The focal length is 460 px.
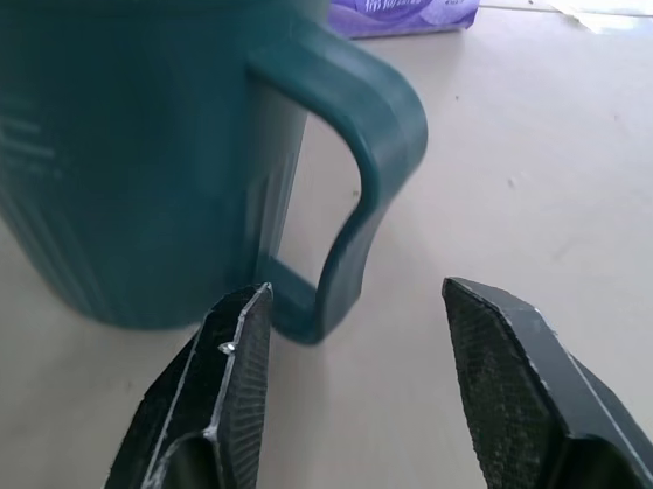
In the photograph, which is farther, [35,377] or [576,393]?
[35,377]

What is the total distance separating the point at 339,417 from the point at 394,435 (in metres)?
0.014

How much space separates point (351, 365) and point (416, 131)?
0.067 metres

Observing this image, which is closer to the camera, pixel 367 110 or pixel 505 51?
pixel 367 110

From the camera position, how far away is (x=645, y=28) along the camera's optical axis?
0.328 meters

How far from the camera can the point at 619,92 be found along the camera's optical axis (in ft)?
0.864

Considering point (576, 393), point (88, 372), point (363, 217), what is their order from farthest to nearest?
point (88, 372) > point (363, 217) > point (576, 393)

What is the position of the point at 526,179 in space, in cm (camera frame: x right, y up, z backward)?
(8.5, 2.8, -20.0)

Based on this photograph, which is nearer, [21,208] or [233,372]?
[233,372]

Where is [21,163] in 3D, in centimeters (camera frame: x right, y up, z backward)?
(-5.4, 1.4, -7.9)

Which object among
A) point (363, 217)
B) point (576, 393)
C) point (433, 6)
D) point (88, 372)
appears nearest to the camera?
point (576, 393)

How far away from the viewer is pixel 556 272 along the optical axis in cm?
16.8

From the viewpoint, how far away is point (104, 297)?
0.111 metres

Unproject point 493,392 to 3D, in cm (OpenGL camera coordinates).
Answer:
(2.7, -2.4, -7.5)

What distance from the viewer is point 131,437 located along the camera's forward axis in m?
0.059

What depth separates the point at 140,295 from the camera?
0.364 feet

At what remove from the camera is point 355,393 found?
12.0cm

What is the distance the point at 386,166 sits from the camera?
0.253 ft

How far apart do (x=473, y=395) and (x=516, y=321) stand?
0.063ft

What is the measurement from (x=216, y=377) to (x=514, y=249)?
5.41 inches

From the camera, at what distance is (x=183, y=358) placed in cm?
6.9

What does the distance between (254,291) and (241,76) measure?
38mm
